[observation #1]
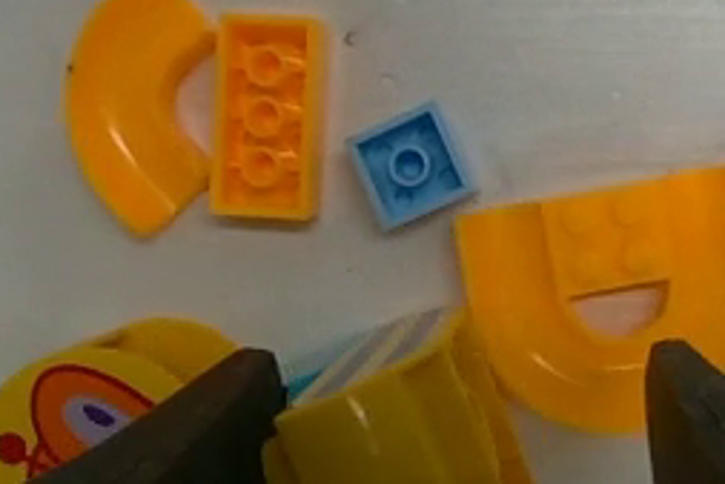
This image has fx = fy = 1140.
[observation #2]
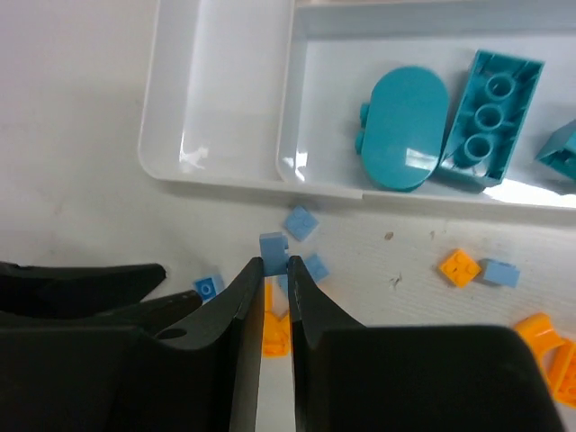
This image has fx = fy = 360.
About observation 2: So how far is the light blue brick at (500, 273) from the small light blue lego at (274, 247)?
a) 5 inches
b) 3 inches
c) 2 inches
a
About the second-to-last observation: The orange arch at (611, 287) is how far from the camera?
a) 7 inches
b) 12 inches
a
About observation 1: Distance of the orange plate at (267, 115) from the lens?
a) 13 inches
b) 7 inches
b
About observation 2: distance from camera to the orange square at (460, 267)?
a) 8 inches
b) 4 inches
a
